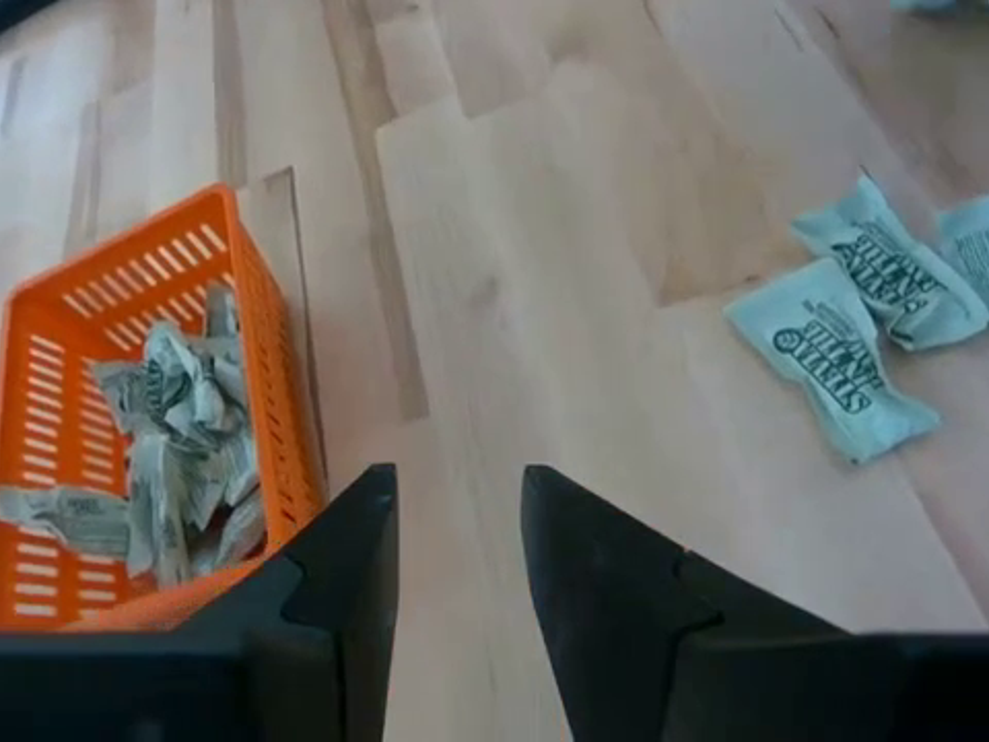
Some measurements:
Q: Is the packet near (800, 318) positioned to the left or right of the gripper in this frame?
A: Right.
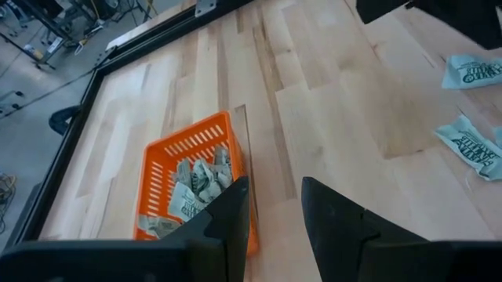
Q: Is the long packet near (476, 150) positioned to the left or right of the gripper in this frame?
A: Right.
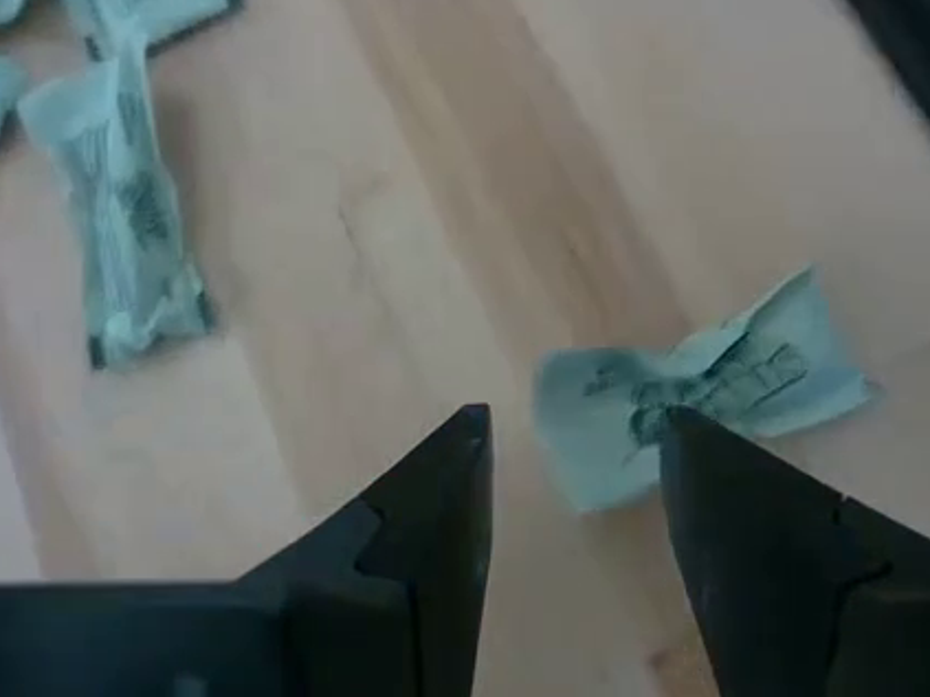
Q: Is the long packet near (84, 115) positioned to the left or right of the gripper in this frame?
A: Left.
